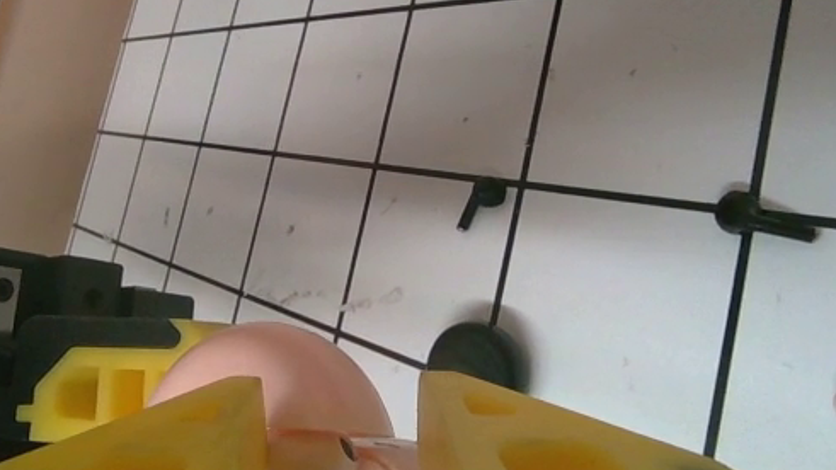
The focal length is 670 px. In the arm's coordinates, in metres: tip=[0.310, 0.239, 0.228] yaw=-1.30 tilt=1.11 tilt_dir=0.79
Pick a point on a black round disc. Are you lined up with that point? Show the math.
Black round disc: pixel (474, 349)
Going straight down, the gripper lands at: (395, 413)
Gap right in the image ≈ -0.109 m, after correcting for the viewing angle (in raw pixels, the point is right of the landing spot)
Gap up in the image ≈ 0.041 m
Image right, in the arm's axes = (cos(yaw), sin(yaw)) = (cos(-1.30), sin(-1.30)) = (0.267, -0.964)
Image up, in the arm's axes = (-sin(yaw), cos(yaw)) = (0.964, 0.267)
Move = gap right × image right + gap up × image up = -0.109 × (0.267, -0.964) + 0.041 × (0.964, 0.267) = (0.010, 0.116) m
Goal = tip + move = (0.310, 0.239) + (0.010, 0.116) = (0.320, 0.355) m
Distance to move = √(0.010² + 0.116²) = 0.116 m
Lined up (within 0.02 m)? 0.116 ≥ 0.02, so no
